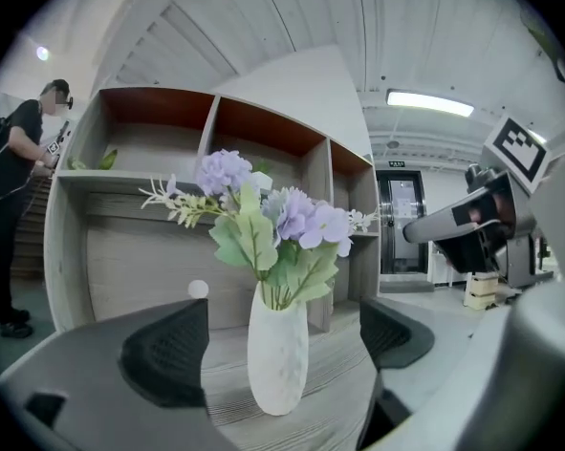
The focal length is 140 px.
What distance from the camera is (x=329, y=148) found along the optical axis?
37.5 cm

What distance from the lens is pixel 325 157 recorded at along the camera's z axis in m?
0.380

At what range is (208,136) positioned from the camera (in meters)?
0.238

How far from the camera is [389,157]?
2353mm

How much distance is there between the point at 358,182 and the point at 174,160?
2.089 feet

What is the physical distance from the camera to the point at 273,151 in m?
0.443

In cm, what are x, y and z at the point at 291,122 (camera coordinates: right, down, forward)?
(2.1, -26.6, 33.0)

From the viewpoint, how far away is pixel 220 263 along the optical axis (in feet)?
1.118

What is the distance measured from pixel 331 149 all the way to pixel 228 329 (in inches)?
24.16

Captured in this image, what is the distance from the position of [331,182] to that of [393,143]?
97.79 inches

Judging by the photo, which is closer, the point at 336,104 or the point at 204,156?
the point at 204,156

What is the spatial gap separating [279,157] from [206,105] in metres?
0.259

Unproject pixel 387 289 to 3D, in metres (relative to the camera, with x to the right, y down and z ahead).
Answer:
(2.023, 1.211, 2.257)

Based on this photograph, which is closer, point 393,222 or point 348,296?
point 348,296

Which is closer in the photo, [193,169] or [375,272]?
[193,169]

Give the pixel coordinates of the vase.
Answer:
(277,355)

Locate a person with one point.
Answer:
(14, 199)

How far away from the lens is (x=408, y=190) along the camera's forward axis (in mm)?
2526

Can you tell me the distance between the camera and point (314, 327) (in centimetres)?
34.8
